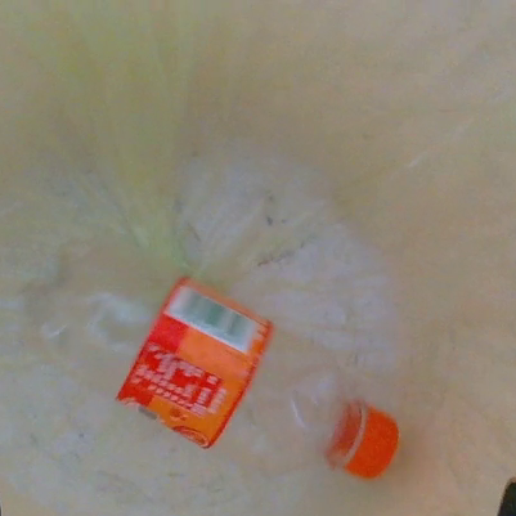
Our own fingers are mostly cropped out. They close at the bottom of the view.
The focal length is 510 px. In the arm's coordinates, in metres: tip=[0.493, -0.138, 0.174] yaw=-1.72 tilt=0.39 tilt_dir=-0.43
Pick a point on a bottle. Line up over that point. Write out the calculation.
Bottle: pixel (261, 398)
Going straight down, the gripper lands at: (211, 355)
Gap right in the picture ≈ 0.025 m
Gap up in the picture ≈ -0.021 m
Picture right, in the arm's axes = (cos(yaw), sin(yaw)) = (cos(-1.72), sin(-1.72)) = (-0.149, -0.989)
Picture up, in the arm's axes = (-sin(yaw), cos(yaw)) = (0.989, -0.149)
Move = gap right · picture right + gap up · picture up = 0.025 · (-0.149, -0.989) + (-0.021) · (0.989, -0.149) = (-0.024, -0.022) m
New position = tip + move = (0.493, -0.138) + (-0.024, -0.022) = (0.469, -0.160) m
Distance to move = √((-0.024)² + (-0.022)²) = 0.033 m
Lined up to begin with (within 0.02 m)? 0.033 ≥ 0.02, so no
